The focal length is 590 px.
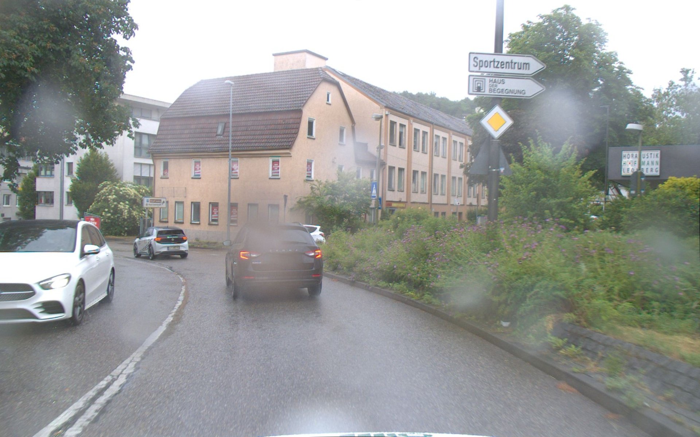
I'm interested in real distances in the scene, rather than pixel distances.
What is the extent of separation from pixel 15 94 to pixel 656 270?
14.0 metres

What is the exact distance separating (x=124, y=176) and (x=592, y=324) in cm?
5665

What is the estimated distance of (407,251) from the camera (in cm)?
1185

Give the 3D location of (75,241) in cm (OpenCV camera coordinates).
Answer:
(-502, 45, 1055)

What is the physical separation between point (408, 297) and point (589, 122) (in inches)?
1450

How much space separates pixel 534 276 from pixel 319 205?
33775 millimetres

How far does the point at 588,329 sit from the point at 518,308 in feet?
5.24

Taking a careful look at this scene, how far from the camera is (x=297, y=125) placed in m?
39.1

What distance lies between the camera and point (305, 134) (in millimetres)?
39748

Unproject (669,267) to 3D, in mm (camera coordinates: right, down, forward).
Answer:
(3673, 592, 6887)

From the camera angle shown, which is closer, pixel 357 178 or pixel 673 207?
pixel 673 207

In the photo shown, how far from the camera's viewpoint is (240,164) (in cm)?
4093

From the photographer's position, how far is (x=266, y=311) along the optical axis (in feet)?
33.4

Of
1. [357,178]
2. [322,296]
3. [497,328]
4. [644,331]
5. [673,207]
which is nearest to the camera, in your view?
[644,331]

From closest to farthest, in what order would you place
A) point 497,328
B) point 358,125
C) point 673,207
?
point 497,328
point 673,207
point 358,125

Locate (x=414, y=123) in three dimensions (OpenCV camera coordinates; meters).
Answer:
(5.42, -8.09, 54.62)

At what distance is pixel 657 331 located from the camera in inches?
210

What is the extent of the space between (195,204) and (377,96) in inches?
718

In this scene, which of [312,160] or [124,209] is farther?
[124,209]

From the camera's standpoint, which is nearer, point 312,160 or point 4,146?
point 4,146

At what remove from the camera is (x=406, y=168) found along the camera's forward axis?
53.5 metres

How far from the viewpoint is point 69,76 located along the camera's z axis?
15921 mm

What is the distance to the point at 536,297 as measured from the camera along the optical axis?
7.06 metres
